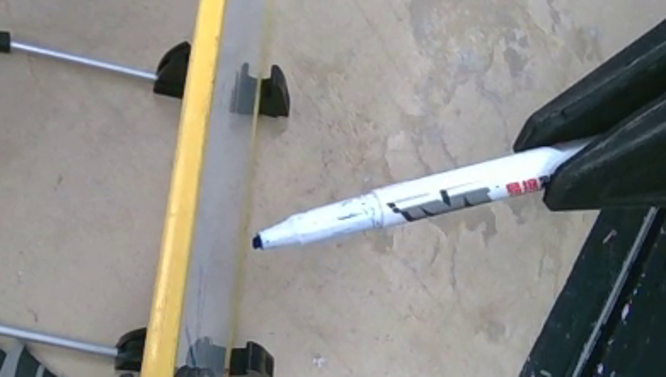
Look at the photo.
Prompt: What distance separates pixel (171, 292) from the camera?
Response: Around 12.7 cm.

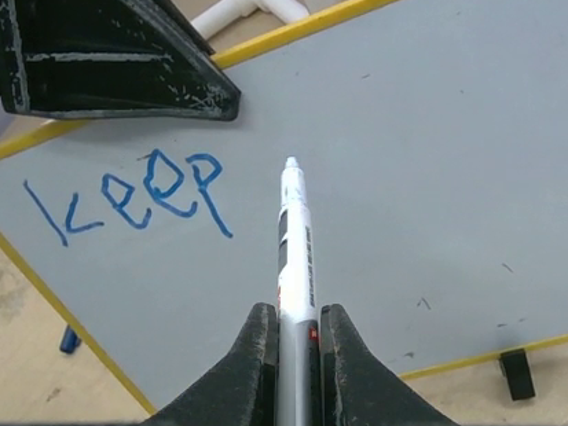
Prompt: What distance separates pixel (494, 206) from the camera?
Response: Around 26.3 cm.

